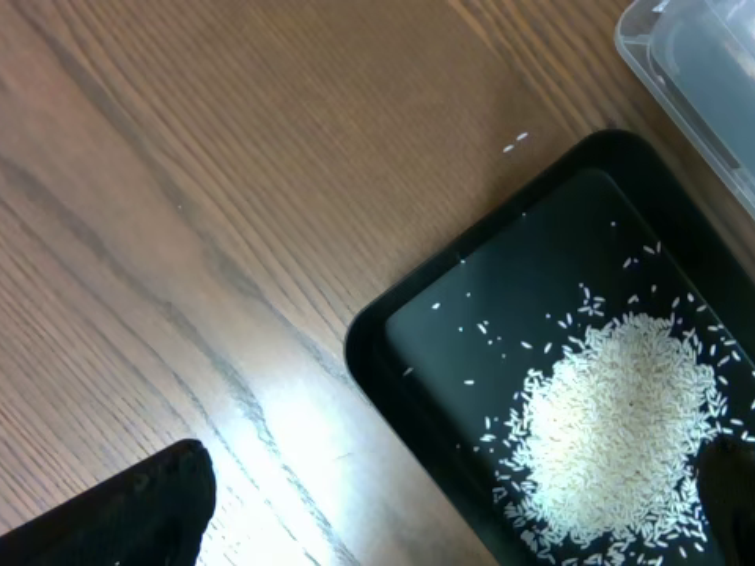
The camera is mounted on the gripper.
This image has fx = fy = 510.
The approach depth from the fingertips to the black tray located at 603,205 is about 8.3in.
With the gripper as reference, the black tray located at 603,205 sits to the right.
